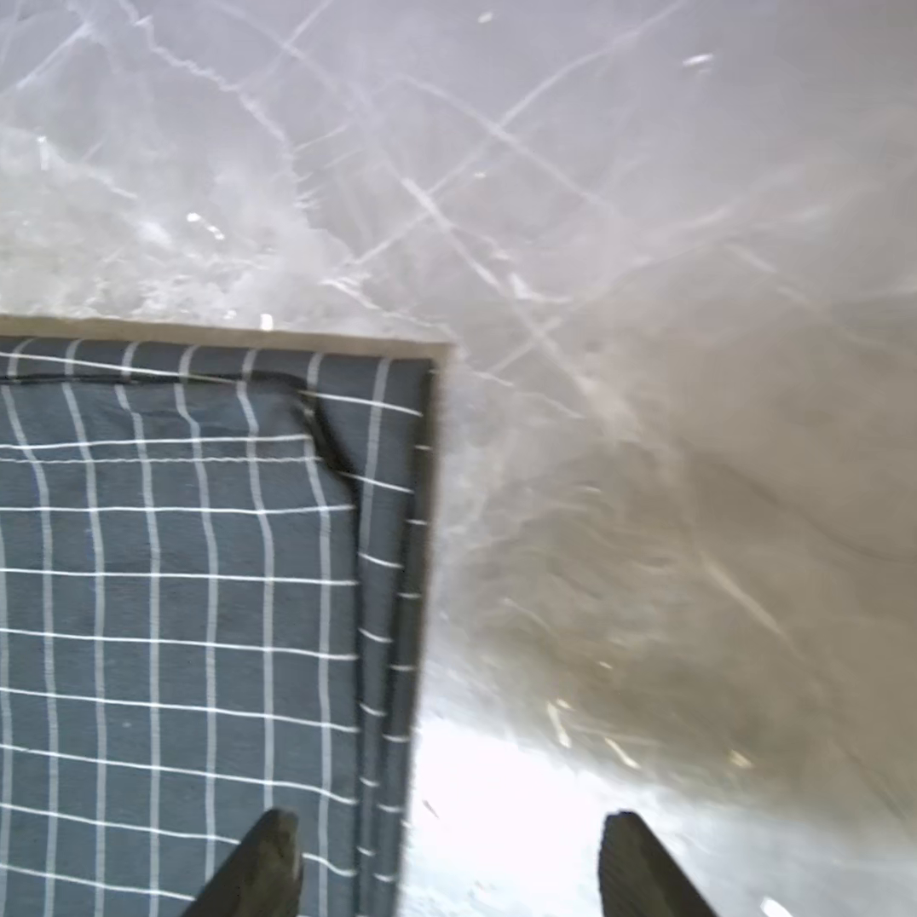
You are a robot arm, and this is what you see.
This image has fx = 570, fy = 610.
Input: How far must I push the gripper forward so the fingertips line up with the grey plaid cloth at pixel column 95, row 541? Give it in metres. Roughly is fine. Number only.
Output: 0.08
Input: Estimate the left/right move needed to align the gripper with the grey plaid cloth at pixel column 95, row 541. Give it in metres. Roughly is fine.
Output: 0.09 to the left
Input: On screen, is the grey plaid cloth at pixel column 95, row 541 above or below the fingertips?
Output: above
